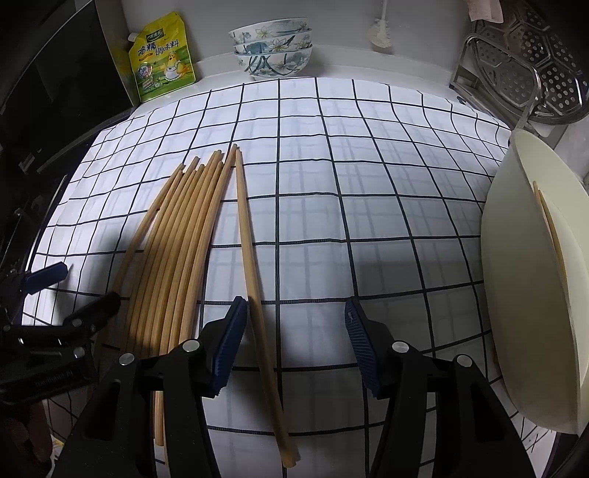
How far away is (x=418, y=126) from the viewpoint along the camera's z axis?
0.698 feet

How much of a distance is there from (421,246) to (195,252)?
0.155 meters

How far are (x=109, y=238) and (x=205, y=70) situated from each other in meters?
0.371

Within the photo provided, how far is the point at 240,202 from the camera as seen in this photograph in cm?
15.9

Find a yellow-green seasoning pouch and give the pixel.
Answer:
(162, 59)

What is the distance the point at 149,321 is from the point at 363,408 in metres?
0.140

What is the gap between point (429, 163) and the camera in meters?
0.182

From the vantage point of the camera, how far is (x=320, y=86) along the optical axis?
22.5cm

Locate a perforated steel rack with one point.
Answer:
(534, 66)

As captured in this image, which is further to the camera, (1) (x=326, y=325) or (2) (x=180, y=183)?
(2) (x=180, y=183)

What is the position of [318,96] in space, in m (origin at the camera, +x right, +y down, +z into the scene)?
(0.027, -0.186, 0.226)

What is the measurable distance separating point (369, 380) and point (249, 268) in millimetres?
94

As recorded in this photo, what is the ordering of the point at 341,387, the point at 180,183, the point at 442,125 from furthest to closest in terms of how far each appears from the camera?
the point at 442,125
the point at 180,183
the point at 341,387

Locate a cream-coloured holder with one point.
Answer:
[515, 294]

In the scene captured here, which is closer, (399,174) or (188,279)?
(188,279)

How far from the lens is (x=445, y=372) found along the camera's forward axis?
0.061 m

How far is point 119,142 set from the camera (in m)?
0.223

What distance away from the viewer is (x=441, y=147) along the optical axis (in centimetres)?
19.6

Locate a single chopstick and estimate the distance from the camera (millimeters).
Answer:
(249, 264), 138 millimeters

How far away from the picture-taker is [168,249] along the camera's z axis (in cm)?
14.3

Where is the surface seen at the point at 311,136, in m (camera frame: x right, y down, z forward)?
(0.015, -0.108, 0.196)
